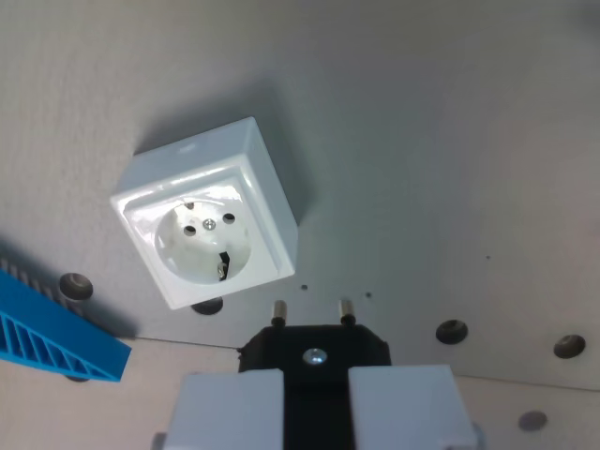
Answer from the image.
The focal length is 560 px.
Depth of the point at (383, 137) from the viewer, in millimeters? 267 mm
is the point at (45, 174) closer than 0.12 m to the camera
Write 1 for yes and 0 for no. 0
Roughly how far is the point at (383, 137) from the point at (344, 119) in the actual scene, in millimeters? 20 mm
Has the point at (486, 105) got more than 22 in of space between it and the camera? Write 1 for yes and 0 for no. 0
